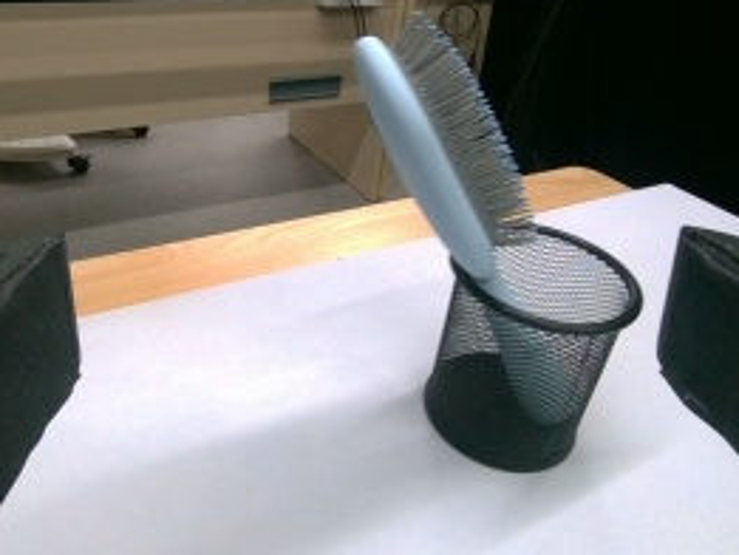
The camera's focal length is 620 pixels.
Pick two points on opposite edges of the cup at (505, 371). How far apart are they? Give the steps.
Real size: about 12.7 cm
Edges: (465, 454), (572, 235)
Apparent size = sqrt((572 - 465)^2 + (454 - 235)^2) = 244 px
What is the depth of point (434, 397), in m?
0.329
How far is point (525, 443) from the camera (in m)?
0.301
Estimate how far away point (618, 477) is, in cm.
31.0
